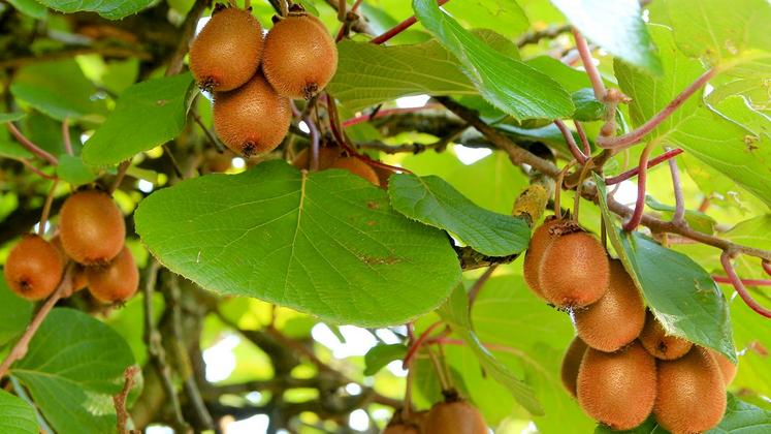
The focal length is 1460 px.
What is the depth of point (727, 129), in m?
0.962
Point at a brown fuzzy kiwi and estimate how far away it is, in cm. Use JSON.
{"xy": [613, 313], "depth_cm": 94.4}
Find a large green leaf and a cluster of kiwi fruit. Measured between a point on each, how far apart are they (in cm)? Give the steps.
Large green leaf: pixel (302, 242), depth: about 97.0 cm
Cluster of kiwi fruit: pixel (621, 339), depth: about 94.5 cm
Gap in the image plane: about 21.7 cm
Depth gap = 97.0 - 94.5 = 2.5 cm
Straight-line distance = sqrt(gap in the image plane^2 + depth gap^2) = sqrt(21.7^2 + 2.5^2) = 21.8 cm
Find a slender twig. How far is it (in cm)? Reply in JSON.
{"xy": [655, 118], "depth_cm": 95.4}
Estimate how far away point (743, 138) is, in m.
0.965
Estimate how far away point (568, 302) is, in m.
0.936
